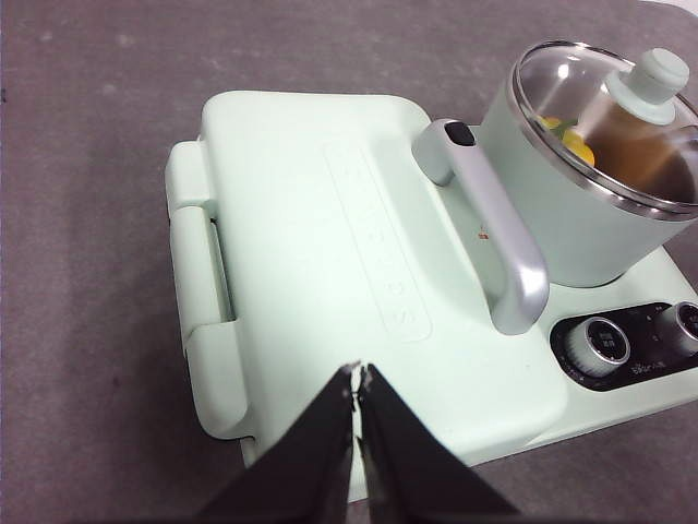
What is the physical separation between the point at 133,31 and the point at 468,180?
37.6 cm

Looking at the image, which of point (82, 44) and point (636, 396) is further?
point (82, 44)

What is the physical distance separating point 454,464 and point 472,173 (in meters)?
0.232

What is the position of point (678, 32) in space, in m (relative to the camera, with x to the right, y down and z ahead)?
(0.549, -0.394, 0.844)

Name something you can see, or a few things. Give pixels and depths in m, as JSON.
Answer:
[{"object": "flat griddle cover", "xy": [326, 250], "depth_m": 0.272}]

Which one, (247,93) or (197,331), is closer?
(197,331)

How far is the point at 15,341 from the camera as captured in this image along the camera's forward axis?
29.0 cm

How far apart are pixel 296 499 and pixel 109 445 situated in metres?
0.248

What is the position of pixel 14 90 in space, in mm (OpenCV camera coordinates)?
(-273, -138, 395)

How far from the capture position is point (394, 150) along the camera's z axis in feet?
1.101

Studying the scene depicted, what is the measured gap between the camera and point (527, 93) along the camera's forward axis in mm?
356

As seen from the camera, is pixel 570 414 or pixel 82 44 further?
pixel 82 44

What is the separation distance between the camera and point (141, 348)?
307 mm

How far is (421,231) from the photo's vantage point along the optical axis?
11.75 inches

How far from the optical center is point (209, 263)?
0.267 metres

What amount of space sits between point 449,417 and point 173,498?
0.155 metres

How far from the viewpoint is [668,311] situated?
1.132 ft

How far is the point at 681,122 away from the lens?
35.5 cm
